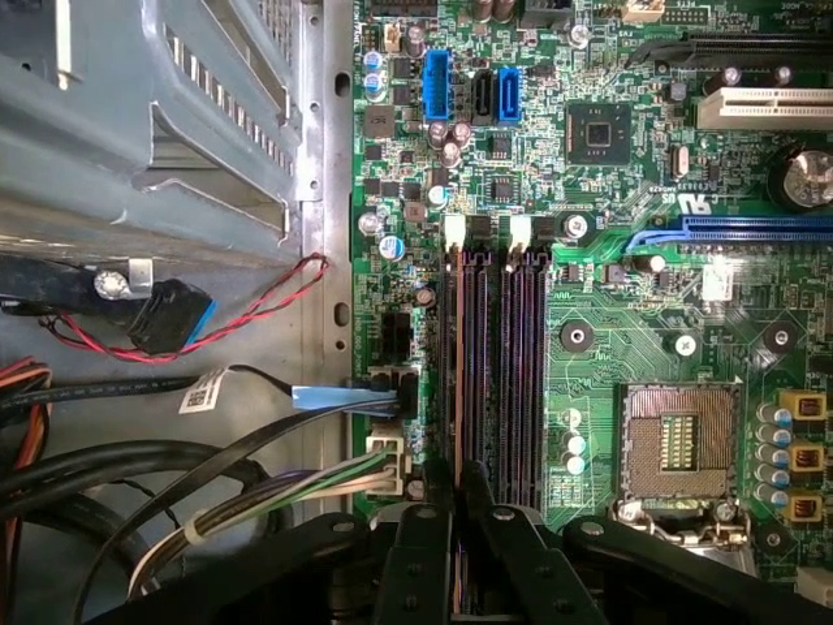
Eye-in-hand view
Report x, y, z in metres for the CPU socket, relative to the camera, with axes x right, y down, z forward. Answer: (0.095, 0.045, 0.185)
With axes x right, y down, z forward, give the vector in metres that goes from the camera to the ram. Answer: (0.014, 0.024, 0.172)
